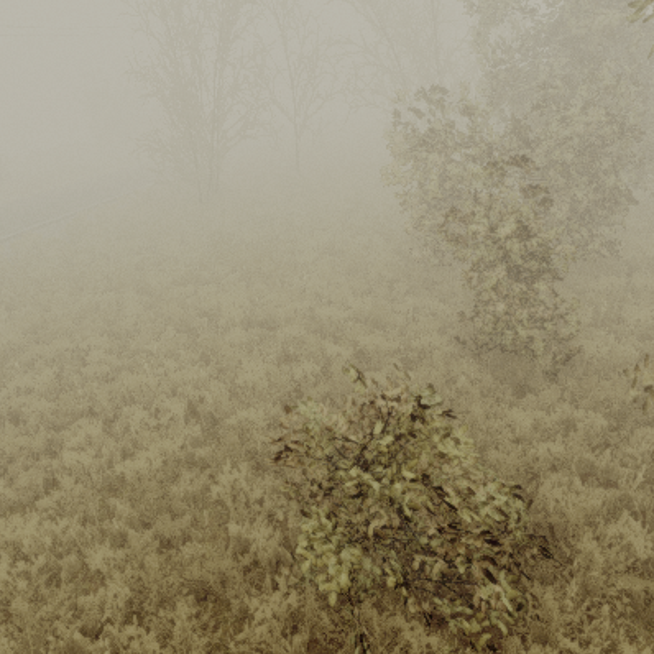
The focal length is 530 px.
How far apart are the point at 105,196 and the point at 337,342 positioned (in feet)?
67.4

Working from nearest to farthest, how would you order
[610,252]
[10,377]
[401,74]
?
[10,377] < [610,252] < [401,74]

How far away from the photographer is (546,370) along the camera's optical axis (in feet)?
27.7

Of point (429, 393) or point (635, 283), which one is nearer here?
point (429, 393)

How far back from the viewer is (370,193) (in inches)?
832

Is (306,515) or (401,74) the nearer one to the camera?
(306,515)

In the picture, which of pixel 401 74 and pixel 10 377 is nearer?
pixel 10 377

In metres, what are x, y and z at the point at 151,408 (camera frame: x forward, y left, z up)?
(8.18, 2.79, -1.27)

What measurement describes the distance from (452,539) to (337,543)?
851mm

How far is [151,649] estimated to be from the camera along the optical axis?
4522 mm

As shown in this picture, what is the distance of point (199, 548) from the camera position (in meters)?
5.92

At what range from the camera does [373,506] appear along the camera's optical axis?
435cm

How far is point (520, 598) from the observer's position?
4.94m

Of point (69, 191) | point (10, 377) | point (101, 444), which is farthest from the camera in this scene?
point (69, 191)

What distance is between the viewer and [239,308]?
34.0 ft

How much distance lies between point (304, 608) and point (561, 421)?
4.25m

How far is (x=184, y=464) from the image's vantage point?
24.0 ft

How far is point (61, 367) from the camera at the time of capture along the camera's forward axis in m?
9.66

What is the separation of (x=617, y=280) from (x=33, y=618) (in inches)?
414

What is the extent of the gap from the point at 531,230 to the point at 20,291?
476 inches

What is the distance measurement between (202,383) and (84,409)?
1.94m

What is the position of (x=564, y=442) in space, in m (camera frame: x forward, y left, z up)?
(7.14, -2.86, -1.38)
